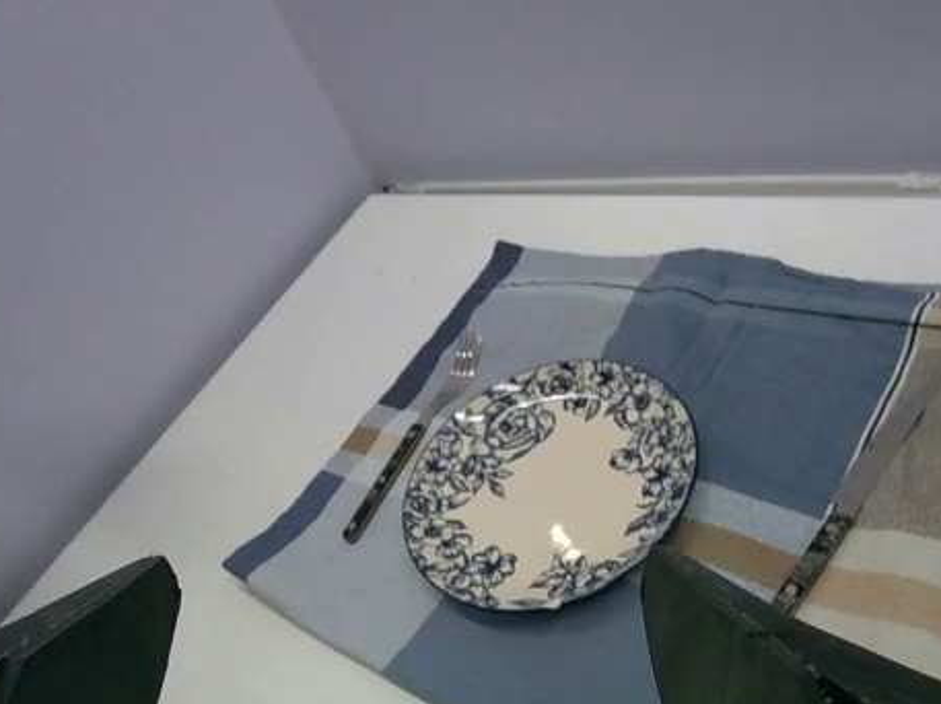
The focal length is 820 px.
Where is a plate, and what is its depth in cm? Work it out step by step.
Position in the image: (544, 488)
Edge pixels: (425, 575), (673, 395)
Size in pixels = √((673 - 425)² + (575 - 395)²) = 306 px
Actual size ≈ 21.3 cm
Depth = focal length · actual size / size in pixels = 820 · 21.3 / 306 = 57.1 cm
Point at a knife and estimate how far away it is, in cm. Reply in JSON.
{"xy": [882, 445], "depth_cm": 48.4}
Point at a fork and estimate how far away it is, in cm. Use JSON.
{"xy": [466, 348], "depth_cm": 72.1}
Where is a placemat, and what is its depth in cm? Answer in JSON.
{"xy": [787, 359], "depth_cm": 55.3}
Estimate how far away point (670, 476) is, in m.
0.53
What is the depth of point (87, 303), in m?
0.82
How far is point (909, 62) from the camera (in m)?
0.57
